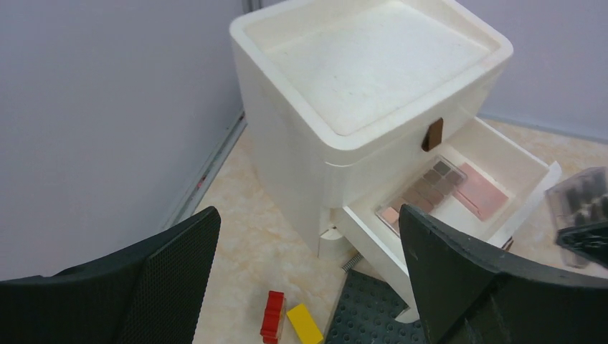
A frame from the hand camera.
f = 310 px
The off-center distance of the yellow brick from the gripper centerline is 0.2 cm left.
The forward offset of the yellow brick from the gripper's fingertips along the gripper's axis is 1.5 cm.
